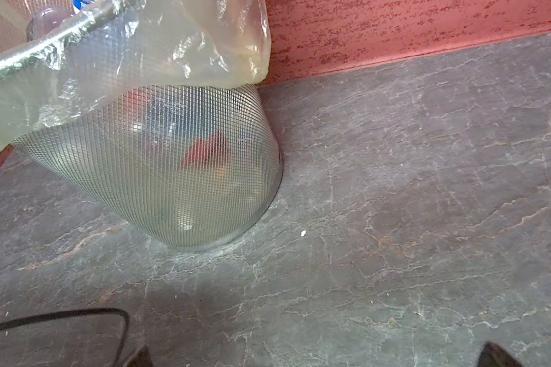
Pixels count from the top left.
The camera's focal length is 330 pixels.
Do you have the bin in sight? (yes/no)

yes

